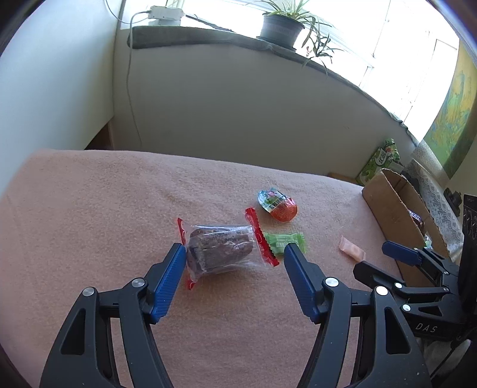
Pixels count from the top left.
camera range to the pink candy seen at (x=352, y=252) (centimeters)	18.5
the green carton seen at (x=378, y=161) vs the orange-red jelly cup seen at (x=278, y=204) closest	orange-red jelly cup
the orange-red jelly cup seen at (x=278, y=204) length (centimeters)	4.8
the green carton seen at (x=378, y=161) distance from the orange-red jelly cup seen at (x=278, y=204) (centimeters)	89.5
